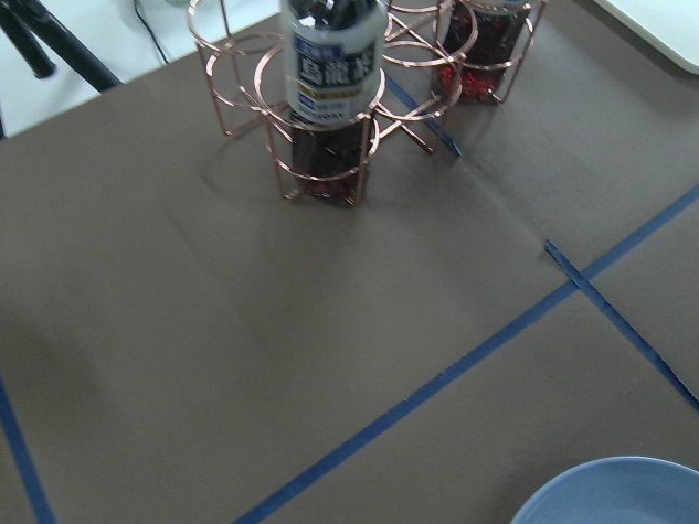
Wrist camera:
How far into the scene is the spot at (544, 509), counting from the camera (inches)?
About 13.1 inches
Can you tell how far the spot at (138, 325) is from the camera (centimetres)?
About 38.9 centimetres
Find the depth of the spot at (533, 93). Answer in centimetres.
About 48.8 centimetres
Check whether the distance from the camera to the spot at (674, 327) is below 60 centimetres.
Yep
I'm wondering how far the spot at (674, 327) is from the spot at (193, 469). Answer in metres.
About 0.368 metres
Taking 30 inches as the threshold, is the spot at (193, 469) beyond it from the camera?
Nope
